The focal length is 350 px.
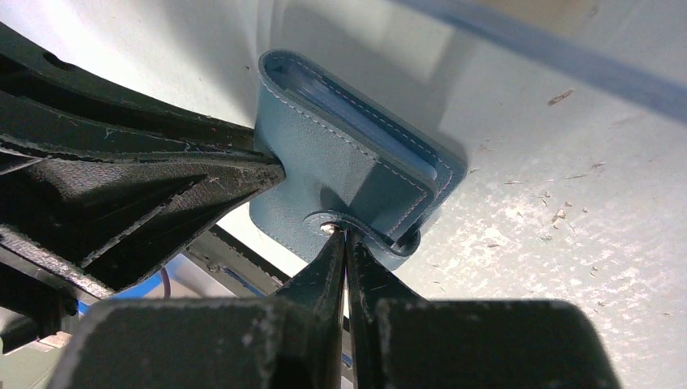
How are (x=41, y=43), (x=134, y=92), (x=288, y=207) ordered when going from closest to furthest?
1. (x=134, y=92)
2. (x=288, y=207)
3. (x=41, y=43)

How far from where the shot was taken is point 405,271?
175mm

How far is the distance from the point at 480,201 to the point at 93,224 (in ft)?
0.436

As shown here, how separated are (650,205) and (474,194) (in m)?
0.046

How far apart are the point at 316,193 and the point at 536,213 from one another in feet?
0.259

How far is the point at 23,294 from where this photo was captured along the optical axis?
11.2cm

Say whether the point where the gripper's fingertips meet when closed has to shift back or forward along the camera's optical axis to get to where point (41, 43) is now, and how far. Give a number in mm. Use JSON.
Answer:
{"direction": "forward", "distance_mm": 85}

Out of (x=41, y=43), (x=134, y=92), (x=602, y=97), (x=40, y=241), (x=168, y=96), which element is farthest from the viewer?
(x=41, y=43)

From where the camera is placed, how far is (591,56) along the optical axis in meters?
0.076

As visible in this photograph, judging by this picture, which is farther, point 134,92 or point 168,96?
point 168,96

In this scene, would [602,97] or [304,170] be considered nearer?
[602,97]

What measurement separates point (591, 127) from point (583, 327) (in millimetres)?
71

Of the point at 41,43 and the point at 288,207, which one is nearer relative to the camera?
the point at 288,207

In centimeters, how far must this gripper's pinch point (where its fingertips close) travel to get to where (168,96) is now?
12.6

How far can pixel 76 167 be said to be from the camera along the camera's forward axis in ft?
0.335

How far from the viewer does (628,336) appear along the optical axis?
0.123 m

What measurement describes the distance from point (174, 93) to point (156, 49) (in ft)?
0.081

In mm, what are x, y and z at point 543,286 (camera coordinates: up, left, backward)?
(-34, -74, -130)

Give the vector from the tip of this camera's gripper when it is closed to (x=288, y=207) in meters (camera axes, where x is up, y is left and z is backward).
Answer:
(0.012, 0.025, -0.008)

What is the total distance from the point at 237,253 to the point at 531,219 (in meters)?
0.245

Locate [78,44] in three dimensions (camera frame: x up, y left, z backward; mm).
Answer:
(90, 160, -206)

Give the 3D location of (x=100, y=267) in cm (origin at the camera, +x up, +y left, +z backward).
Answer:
(-2.6, 8.9, -12.5)

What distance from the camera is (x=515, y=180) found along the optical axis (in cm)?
10.7

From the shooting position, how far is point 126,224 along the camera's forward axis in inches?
4.75

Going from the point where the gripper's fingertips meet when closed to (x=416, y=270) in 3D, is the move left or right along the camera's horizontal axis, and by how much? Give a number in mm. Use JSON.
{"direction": "right", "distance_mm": 34}

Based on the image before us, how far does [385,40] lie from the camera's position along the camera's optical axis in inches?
3.92

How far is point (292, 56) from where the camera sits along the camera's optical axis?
12.0 centimetres
